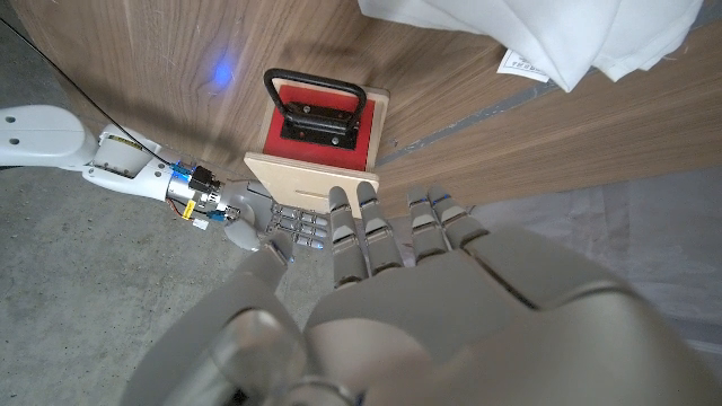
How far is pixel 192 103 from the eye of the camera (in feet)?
1.271

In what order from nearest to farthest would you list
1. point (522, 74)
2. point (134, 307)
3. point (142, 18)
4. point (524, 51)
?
point (524, 51), point (522, 74), point (142, 18), point (134, 307)

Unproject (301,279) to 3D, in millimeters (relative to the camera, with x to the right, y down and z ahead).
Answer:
(-197, 233, 918)

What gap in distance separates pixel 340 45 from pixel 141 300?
794 millimetres

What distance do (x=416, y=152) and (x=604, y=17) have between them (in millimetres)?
251

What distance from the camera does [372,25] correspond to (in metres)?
0.226

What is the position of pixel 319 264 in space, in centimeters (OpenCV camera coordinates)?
(-13.6, 19.1, 95.6)

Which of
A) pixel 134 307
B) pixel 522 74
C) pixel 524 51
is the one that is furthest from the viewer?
pixel 134 307

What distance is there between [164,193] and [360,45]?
13.60 inches

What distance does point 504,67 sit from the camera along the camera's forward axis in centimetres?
22.1

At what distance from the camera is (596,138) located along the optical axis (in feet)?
1.018

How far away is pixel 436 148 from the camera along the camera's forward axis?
0.390 meters

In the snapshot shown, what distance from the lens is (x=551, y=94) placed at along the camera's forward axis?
0.861 feet

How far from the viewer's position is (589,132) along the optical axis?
0.996 ft

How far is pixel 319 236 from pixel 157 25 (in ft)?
1.162

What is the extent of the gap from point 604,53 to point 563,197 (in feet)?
1.013

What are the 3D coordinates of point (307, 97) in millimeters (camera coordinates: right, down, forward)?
(-56, -119, 289)

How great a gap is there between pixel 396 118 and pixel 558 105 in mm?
179

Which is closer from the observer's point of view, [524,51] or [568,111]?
[524,51]

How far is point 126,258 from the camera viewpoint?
66.5cm

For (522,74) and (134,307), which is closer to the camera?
(522,74)

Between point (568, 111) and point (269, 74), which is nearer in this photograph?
point (269, 74)

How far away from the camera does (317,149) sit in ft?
0.917
